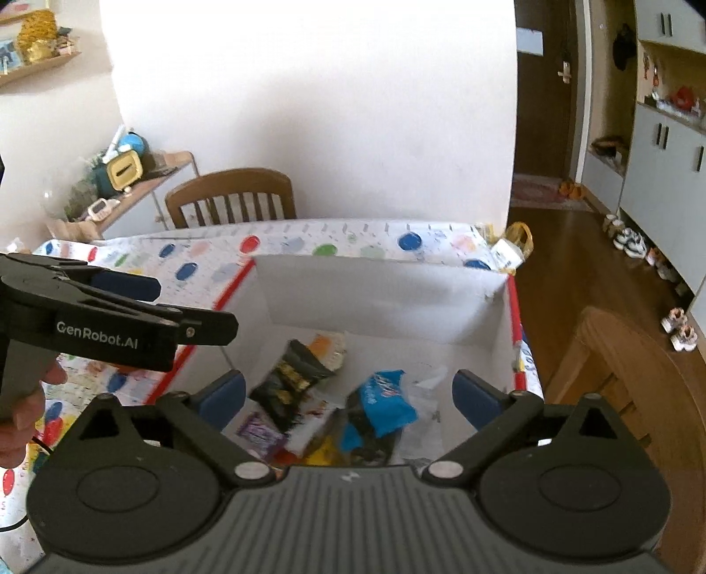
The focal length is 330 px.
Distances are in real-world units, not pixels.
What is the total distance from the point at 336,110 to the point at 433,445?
111.4 centimetres

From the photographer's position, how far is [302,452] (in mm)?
254

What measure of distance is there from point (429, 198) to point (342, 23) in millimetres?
740

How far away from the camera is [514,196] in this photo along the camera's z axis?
2.242 m

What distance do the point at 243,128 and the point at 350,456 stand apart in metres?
1.239

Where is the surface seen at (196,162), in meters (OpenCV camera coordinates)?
(-0.657, -0.570, 1.228)

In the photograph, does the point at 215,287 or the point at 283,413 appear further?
the point at 215,287

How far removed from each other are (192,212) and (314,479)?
3.624 ft

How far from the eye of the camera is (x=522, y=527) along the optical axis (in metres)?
0.037

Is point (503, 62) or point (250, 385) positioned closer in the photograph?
point (250, 385)

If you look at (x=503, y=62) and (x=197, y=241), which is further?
(x=503, y=62)

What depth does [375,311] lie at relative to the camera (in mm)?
359

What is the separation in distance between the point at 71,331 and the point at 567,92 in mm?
3120

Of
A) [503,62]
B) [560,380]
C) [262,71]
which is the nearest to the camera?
[560,380]

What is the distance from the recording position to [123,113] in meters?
1.072

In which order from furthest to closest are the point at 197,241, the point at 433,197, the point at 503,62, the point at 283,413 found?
1. the point at 433,197
2. the point at 503,62
3. the point at 197,241
4. the point at 283,413

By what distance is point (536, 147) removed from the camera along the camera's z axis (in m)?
2.277

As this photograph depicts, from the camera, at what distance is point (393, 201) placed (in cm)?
125.4

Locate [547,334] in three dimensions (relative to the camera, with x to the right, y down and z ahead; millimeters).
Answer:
(872, 174, 1259)

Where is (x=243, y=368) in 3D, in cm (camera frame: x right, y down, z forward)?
(-11.9, 8.3, 35.2)

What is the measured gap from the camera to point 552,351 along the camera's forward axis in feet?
3.907

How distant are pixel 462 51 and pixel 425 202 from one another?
60.9 centimetres

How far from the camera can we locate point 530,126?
2.170 meters
